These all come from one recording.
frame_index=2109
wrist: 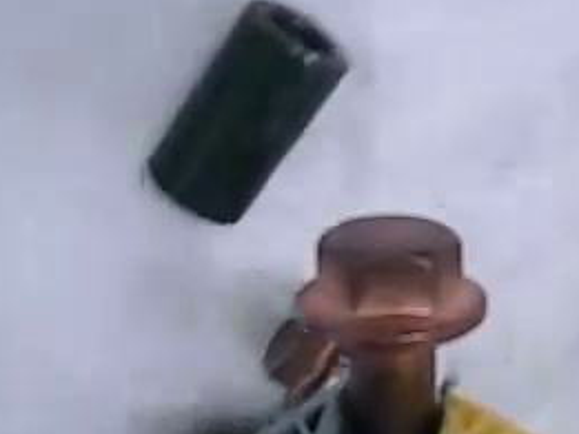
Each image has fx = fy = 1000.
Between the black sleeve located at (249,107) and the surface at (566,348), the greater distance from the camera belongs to the surface at (566,348).
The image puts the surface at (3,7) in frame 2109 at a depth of 17.5 cm.
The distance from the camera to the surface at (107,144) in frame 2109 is 18.2 cm.
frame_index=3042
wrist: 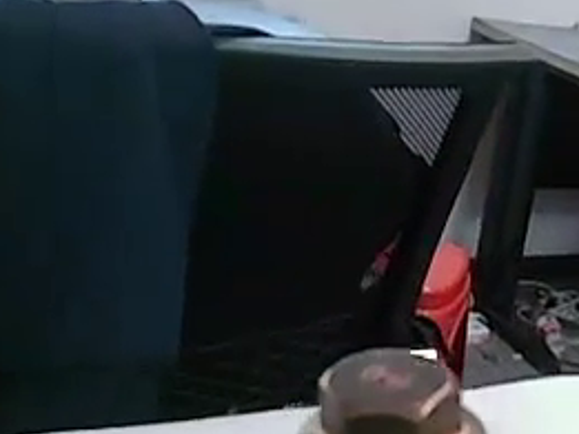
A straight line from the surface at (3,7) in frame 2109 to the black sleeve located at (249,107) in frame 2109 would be 4.7 cm long.
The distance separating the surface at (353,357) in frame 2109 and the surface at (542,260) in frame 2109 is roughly 7.2 cm.
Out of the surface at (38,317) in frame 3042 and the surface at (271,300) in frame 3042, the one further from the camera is the surface at (271,300) in frame 3042.
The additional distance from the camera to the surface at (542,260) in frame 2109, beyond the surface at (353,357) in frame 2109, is 6.0 cm.
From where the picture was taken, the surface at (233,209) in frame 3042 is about 78.1 cm away.
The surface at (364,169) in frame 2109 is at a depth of 17.6 cm.
